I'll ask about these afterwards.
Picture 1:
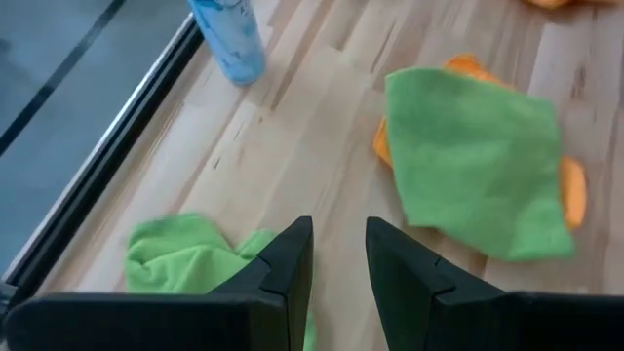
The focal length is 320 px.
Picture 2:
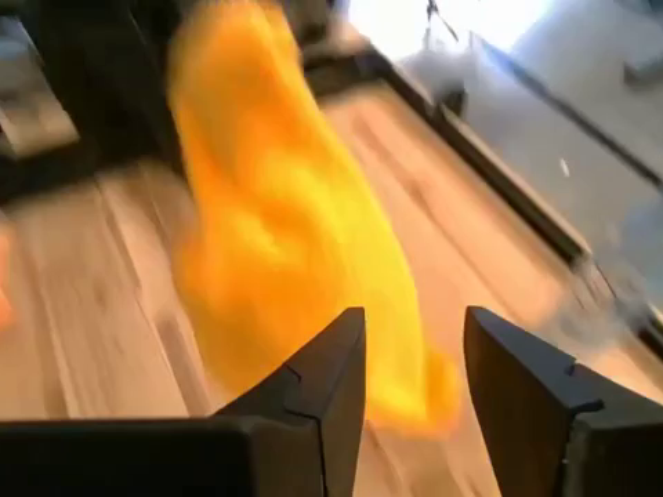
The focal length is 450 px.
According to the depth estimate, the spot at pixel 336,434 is 0.067 m from the camera.
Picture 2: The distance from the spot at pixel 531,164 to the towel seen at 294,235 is 1.890 m.
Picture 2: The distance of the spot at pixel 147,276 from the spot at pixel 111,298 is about 0.039 m.
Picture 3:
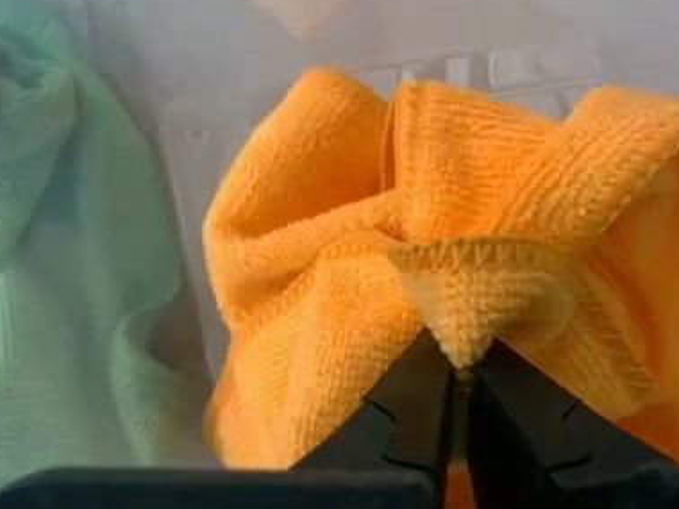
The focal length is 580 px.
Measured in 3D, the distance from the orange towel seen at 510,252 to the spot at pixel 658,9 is 0.124 m.
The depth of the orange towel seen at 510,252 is 0.089 m.
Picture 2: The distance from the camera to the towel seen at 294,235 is 0.156 m.
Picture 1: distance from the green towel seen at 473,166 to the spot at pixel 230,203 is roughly 0.244 m
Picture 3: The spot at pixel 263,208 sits 0.134 m from the camera.
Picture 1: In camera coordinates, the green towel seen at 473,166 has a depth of 0.283 m.
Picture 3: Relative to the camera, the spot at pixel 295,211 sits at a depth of 0.134 m.
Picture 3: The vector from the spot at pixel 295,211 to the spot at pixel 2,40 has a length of 0.097 m.
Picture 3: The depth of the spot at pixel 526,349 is 0.098 m.
